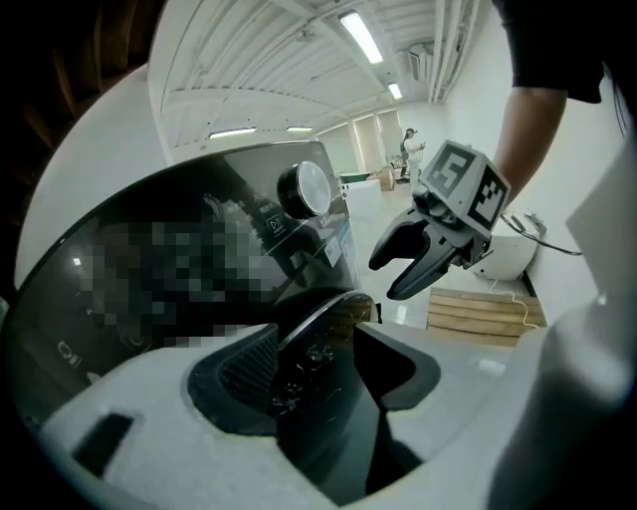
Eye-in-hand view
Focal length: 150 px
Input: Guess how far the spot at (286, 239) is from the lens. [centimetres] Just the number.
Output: 14.7
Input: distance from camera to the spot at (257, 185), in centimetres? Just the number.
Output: 12.0
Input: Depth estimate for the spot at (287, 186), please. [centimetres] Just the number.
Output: 14.6
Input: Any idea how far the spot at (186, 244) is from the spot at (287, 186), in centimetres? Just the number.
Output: 10.6
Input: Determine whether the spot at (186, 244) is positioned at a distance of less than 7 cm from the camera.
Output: No
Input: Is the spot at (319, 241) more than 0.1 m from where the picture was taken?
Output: Yes
